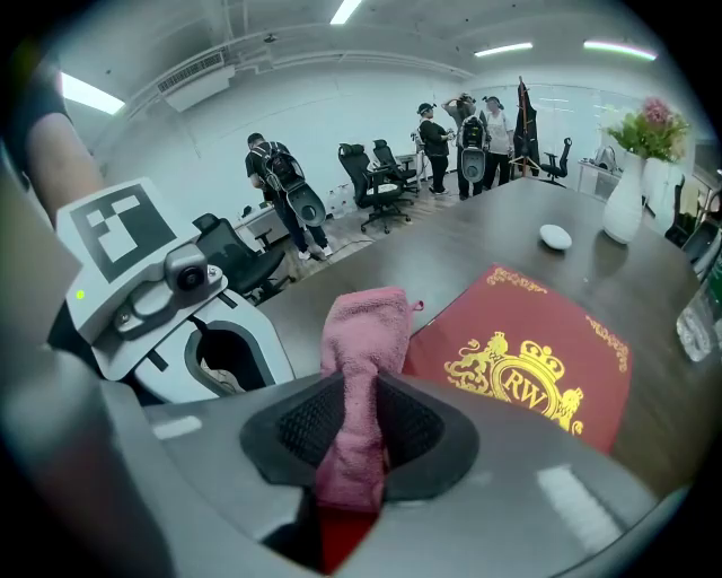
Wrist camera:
Q1. Estimate the real-world distance between the surface at column 406, row 241 and the surface at column 402, row 233. (in centimeters) Reply in plain English.
A1. They're about 4.1 cm apart.

Q2. Find the distance between the surface at column 439, row 174 and the cloth @ column 367, row 329. (in centimeters) Reply in plain English.
A2. Best guess: 353.6 cm.

Q3. Which is at a greater distance from the camera, the surface at column 292, row 273 or the cloth @ column 367, row 329? Reply in plain English.
A3. The surface at column 292, row 273.

Q4. Is the gap between the camera and the surface at column 223, row 226 smaller than 200 cm?
A4. Yes.

Q5. Camera distance of the surface at column 406, row 241 (centimeters)? Reply in plain English.
A5. 33.3 cm, roughly.

Q6. Identify whichever of the surface at column 402, row 233 and the surface at column 439, row 174 lies farther from the camera. Reply in plain English.
A6. My answer is the surface at column 439, row 174.

